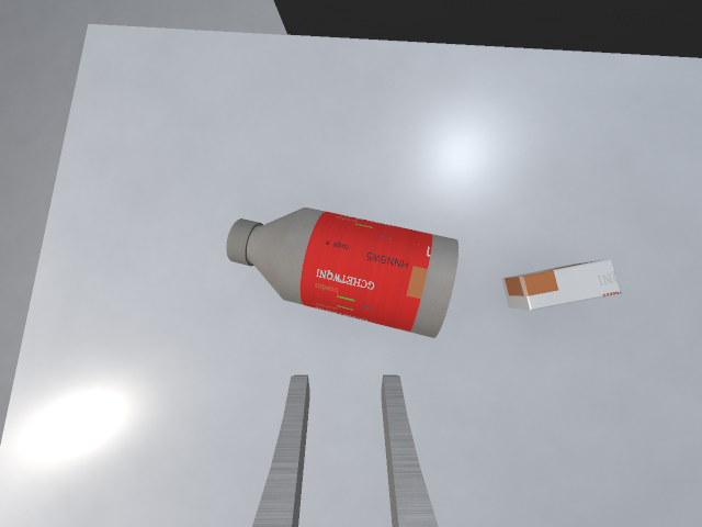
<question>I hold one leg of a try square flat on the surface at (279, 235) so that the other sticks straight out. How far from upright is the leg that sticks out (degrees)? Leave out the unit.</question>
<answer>37</answer>
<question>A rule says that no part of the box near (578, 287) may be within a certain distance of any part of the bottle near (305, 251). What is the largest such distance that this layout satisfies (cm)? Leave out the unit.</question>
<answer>4.1</answer>
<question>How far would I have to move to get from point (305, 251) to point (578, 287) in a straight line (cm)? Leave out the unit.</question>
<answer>15.9</answer>
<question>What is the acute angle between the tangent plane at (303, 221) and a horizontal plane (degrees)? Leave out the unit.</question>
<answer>38</answer>
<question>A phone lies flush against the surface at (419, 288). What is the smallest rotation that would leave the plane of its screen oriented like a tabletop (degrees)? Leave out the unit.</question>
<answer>8</answer>
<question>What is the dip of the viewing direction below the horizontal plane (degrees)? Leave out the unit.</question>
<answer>82</answer>
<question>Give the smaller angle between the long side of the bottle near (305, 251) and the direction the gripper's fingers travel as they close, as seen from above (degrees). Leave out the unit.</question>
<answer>14</answer>
